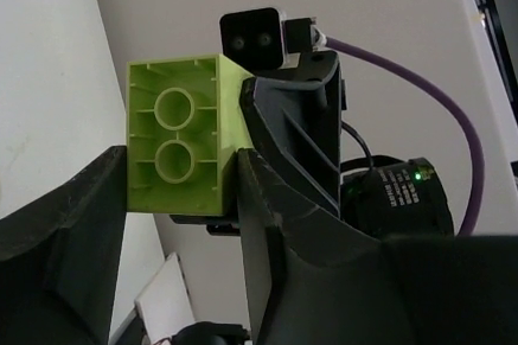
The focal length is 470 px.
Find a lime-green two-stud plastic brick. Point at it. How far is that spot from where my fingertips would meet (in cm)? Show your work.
Where the fingertips would meet: at (189, 156), depth ~ 14.9 cm
Lime-green two-stud plastic brick: at (185, 123), depth ~ 13.8 cm
Ahead = object depth - fingertip depth = 13.8 - 14.9 = -1.1 cm
Right of the fingertips ~ -0.1 cm
Down from the fingertips ~ -1.1 cm
Total distance = sqrt(ahead**2 + right**2 + down**2) = sqrt((-1.1)**2 + (-0.1)**2 + (-1.1)**2) = 1.6 cm
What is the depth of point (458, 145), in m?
0.688
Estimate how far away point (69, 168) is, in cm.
51.9
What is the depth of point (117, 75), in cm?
76.6
